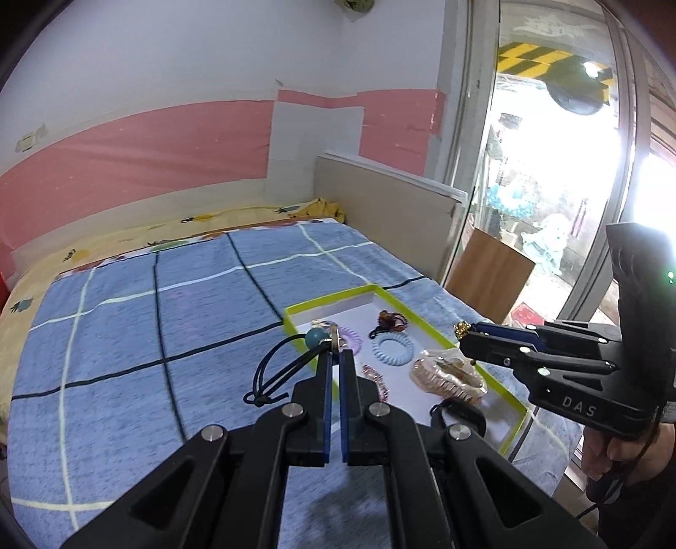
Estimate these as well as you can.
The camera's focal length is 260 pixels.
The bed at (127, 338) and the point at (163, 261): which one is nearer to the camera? The bed at (127, 338), by the look of it.
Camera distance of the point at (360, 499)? About 16 cm from the camera.
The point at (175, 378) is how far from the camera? 23 cm, roughly.
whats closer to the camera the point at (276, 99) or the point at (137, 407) The point at (137, 407) is closer.
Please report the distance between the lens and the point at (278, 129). About 121 cm from the camera.
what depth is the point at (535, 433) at Its depth is about 20 cm.
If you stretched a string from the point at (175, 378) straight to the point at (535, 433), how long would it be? ~42 cm
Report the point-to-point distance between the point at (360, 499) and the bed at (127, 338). I get 33 cm.
